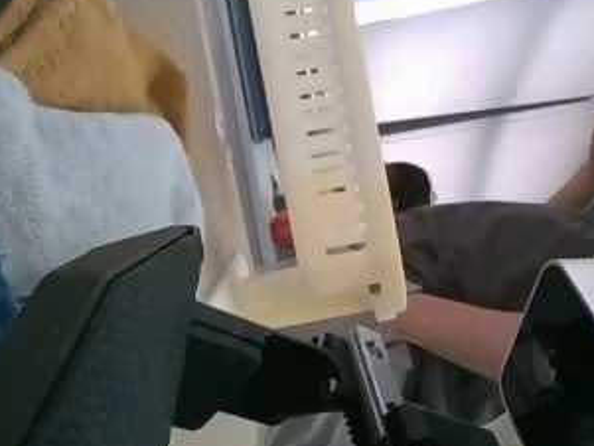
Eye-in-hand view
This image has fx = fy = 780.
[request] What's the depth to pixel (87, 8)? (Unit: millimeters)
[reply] 214 mm
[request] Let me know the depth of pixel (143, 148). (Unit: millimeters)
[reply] 236 mm
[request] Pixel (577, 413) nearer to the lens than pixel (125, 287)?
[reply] no
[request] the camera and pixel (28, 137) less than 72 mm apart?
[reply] no
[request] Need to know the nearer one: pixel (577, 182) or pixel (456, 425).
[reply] pixel (456, 425)
